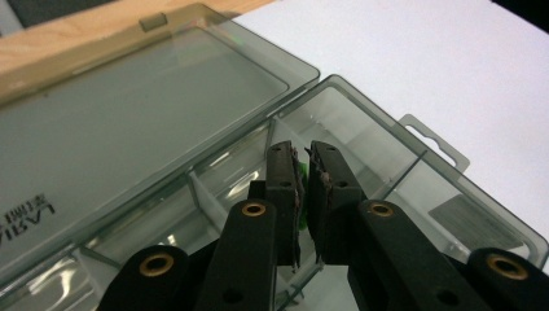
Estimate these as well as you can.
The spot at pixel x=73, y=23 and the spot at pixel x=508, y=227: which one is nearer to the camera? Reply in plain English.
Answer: It's the spot at pixel x=508, y=227.
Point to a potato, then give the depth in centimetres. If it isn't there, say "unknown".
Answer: unknown
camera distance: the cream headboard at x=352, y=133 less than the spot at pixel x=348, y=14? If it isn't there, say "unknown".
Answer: unknown
